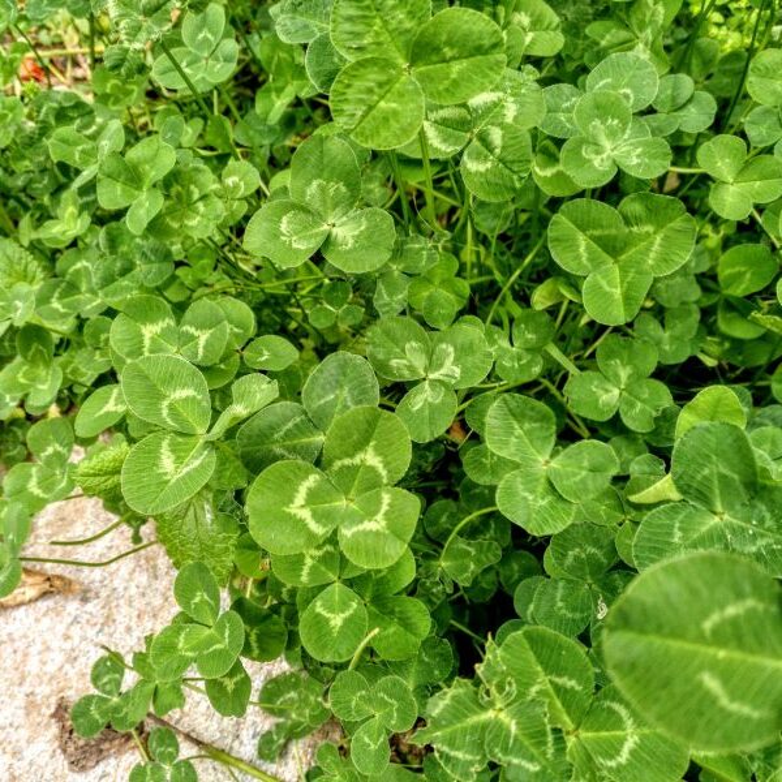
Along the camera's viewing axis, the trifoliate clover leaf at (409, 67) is 10 inches out.
